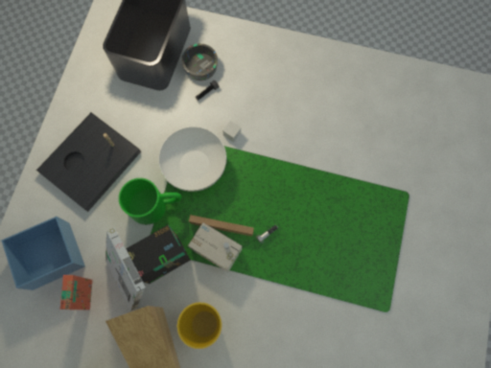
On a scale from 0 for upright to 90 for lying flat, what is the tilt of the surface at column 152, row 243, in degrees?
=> Roughly 90 deg.
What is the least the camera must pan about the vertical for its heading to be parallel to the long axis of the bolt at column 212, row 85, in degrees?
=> Roughly 49 deg.
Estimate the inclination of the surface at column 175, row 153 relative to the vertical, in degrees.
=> Roughly 57 deg.
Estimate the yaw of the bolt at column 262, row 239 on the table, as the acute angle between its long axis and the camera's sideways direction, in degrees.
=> Roughly 37 deg.
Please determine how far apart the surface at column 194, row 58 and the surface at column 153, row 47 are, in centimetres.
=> Roughly 9.3 centimetres.
